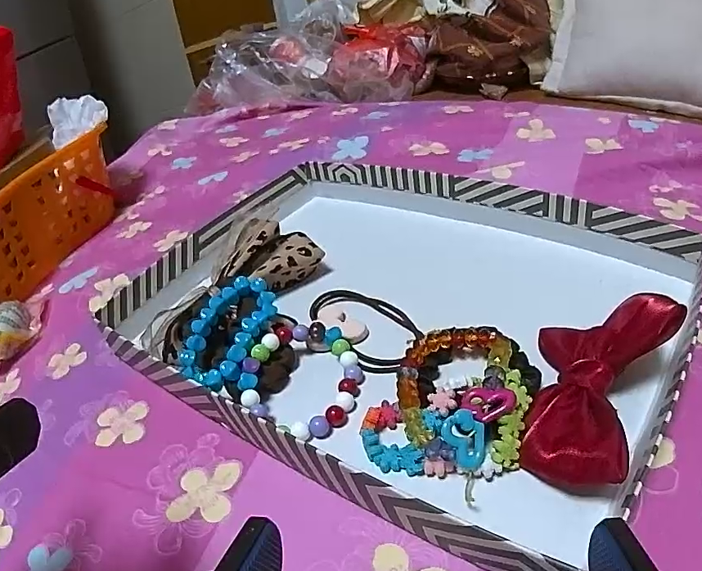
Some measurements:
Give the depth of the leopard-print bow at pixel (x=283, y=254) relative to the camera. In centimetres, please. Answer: 33.0 cm
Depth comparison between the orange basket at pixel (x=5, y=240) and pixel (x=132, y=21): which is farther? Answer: Pixel (x=132, y=21)
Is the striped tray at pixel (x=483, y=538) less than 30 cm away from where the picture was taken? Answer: Yep
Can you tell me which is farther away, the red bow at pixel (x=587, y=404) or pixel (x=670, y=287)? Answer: Pixel (x=670, y=287)
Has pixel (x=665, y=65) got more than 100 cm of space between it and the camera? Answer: Nope
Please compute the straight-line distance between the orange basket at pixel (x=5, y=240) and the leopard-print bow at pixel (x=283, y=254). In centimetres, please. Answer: 35.3 cm
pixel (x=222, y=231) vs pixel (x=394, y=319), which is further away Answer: Pixel (x=222, y=231)
